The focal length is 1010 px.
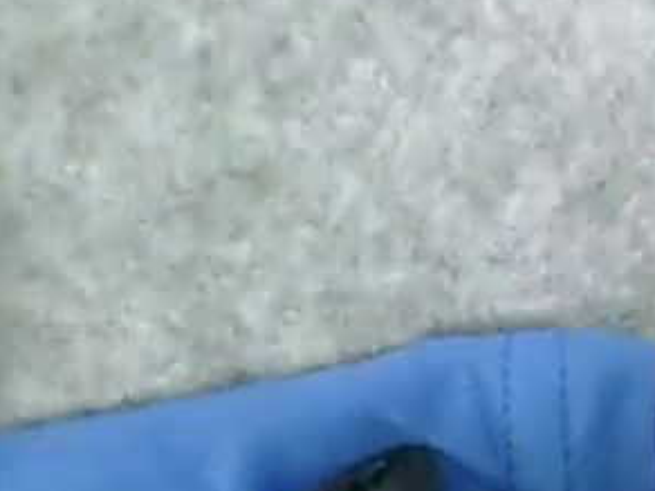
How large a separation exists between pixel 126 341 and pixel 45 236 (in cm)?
1.4

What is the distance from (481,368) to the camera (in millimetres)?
117

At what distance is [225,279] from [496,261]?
31 mm

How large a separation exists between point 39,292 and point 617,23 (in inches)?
2.82

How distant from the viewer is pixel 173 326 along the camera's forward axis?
0.376 ft

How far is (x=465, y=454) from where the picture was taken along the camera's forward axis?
116mm

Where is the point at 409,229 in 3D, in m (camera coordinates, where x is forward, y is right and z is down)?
(0.115, 0.009, -0.002)

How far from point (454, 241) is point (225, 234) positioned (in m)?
0.026

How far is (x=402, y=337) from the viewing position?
11.5 centimetres

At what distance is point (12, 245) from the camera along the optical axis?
0.114 metres

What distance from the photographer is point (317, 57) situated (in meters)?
0.116

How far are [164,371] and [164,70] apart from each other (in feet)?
0.107

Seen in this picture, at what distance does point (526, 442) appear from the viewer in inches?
4.53

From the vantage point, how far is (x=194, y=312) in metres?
0.115

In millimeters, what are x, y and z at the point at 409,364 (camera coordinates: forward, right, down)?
(118, 9, 14)

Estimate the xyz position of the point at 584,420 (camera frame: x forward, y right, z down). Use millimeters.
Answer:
(115, 30, 21)

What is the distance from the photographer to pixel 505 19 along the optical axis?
0.117 meters
